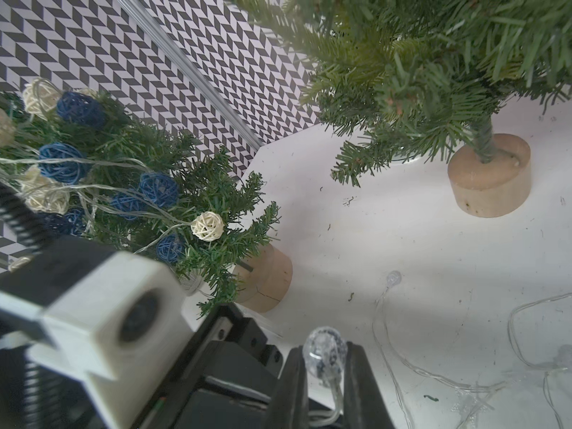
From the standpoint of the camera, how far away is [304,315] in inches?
12.99

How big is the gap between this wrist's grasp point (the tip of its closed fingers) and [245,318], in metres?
0.089

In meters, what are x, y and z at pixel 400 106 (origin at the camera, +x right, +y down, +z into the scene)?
(0.064, -0.056, 0.130)

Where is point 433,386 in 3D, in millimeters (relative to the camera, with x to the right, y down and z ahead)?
(134, 146, 206)

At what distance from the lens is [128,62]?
69.1 centimetres

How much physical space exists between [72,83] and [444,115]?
0.813 meters

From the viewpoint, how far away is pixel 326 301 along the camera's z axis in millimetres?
321

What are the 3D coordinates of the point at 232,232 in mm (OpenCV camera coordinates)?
(-63, 21, 292)

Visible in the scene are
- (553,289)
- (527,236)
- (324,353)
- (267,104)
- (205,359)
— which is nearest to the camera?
(324,353)

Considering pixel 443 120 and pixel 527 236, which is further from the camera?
pixel 527 236

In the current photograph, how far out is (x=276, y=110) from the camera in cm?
75.2

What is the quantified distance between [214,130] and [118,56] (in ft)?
0.967

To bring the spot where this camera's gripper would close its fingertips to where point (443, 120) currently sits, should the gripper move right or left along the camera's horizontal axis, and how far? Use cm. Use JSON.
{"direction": "right", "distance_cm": 8.7}

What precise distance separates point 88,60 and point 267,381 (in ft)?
2.706

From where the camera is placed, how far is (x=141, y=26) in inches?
27.62

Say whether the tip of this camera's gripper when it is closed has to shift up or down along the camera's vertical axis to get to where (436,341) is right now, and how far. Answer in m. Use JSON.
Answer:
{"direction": "down", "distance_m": 0.063}

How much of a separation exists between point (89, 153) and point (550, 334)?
426 mm

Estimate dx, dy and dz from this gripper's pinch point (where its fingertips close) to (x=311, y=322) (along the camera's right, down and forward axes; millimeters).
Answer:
(24, 82, 223)

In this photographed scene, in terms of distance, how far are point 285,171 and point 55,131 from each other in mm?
422

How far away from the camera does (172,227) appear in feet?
0.848

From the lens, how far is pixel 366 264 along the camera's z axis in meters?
0.316

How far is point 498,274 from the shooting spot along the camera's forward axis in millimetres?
223

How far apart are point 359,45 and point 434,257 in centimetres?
22.7

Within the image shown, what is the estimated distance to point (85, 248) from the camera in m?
0.098

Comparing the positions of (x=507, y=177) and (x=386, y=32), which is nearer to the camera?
(x=386, y=32)

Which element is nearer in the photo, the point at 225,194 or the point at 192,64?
the point at 225,194

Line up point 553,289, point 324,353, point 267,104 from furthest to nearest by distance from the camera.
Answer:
point 267,104, point 553,289, point 324,353
